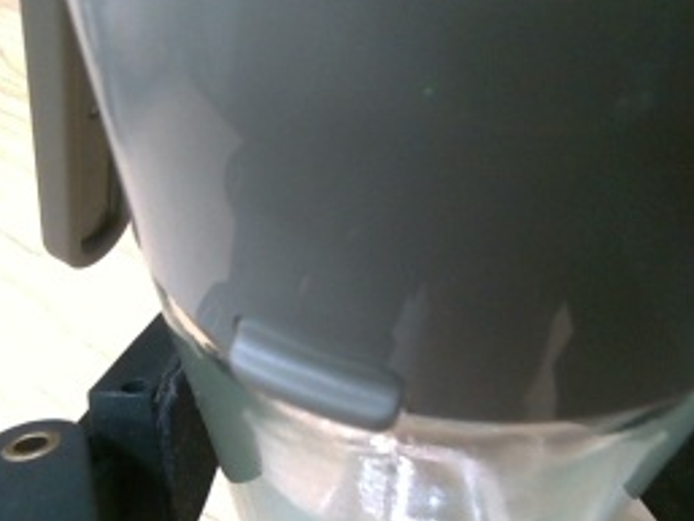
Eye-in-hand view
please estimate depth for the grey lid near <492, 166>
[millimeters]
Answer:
40
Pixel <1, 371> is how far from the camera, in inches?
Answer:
8
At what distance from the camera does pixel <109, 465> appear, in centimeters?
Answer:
7
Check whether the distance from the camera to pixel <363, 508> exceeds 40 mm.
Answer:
yep
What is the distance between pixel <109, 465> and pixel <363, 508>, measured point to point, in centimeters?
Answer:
3
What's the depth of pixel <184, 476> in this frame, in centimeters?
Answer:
8
